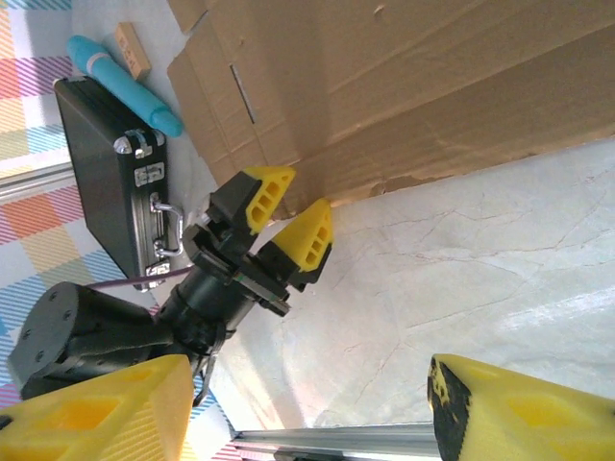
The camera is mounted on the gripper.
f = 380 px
**Question:** Distance and direction, both horizontal and vertical, from the gripper's aim to the cardboard at (377, 96)?
**Answer:** 49 mm right, then 42 mm up

**Question:** Determine if the end effector, advanced 130 mm along its pointing direction, would still be short of the cardboard at (377, 96). Reply YES or NO.
**Answer:** YES

